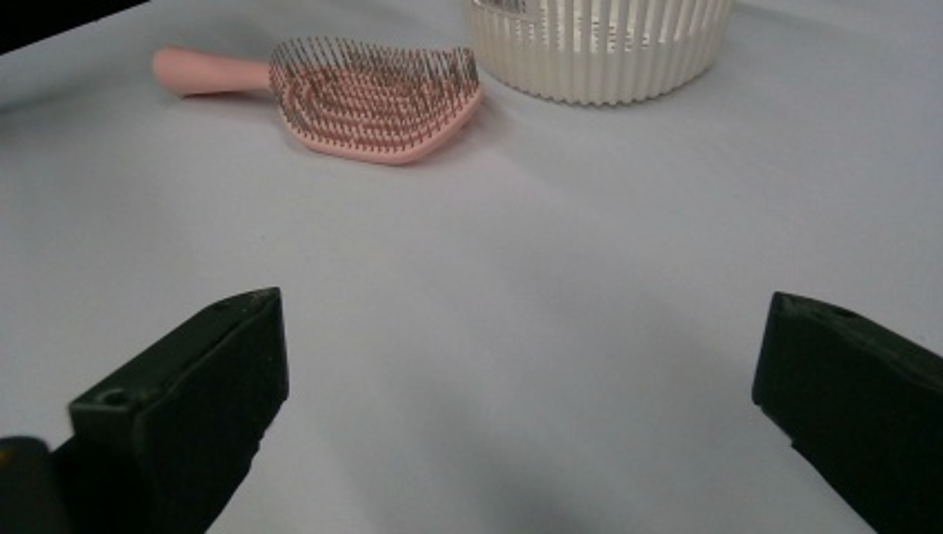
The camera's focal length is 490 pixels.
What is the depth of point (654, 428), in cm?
14.7
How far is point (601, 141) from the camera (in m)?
0.236
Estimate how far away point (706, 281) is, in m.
0.178
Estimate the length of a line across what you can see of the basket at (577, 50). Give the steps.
True size ≈ 12.9 cm
Edge pixels: (474, 52), (717, 52)
Size in pixels = 717 - 474 = 243 px
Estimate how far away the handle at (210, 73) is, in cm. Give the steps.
True size ≈ 2.2 cm
Edge pixels: (210, 54), (210, 92)
Size in pixels = 92 - 54 = 38 px
Depth = focal length · true size / size in pixels = 490 · 2.2 / 38 = 28.4 cm
